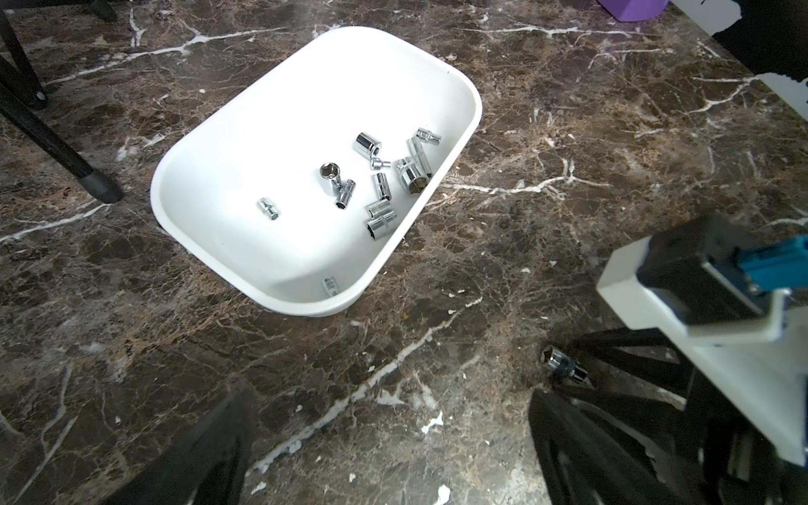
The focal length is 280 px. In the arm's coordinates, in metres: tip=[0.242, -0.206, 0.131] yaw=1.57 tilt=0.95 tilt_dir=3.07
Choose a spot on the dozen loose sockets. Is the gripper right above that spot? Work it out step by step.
Dozen loose sockets: pixel (381, 183)
Where the gripper would land: (379, 402)
Gap right in the picture ≈ -0.003 m
Gap up in the picture ≈ 0.172 m
Picture right, in the arm's axes = (cos(yaw), sin(yaw)) = (cos(1.57), sin(1.57)) = (0.001, 1.000)
Picture up, in the arm's axes = (-sin(yaw), cos(yaw)) = (-1.000, 0.001)
Move = gap right · picture right + gap up · picture up = -0.003 · (0.001, 1.000) + 0.172 · (-1.000, 0.001) = (-0.172, -0.003) m
Target = tip + move = (0.242, -0.206) + (-0.172, -0.003) = (0.070, -0.209) m
Length of the move = √((-0.172)² + (-0.003)²) = 0.172 m
Lined up (within 0.02 m)? 0.172 ≥ 0.02, so no
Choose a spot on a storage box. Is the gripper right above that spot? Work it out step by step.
Storage box: pixel (244, 144)
Where the gripper would land: (379, 402)
Gap right in the picture ≈ -0.119 m
Gap up in the picture ≈ 0.179 m
Picture right, in the arm's axes = (cos(yaw), sin(yaw)) = (cos(1.57), sin(1.57)) = (0.001, 1.000)
Picture up, in the arm's axes = (-sin(yaw), cos(yaw)) = (-1.000, 0.001)
Move = gap right · picture right + gap up · picture up = -0.119 · (0.001, 1.000) + 0.179 · (-1.000, 0.001) = (-0.179, -0.119) m
Target = tip + move = (0.242, -0.206) + (-0.179, -0.119) = (0.063, -0.325) m
Length of the move = √((-0.179)² + (-0.119)²) = 0.215 m
Lined up (within 0.02 m)? 0.215 ≥ 0.02, so no
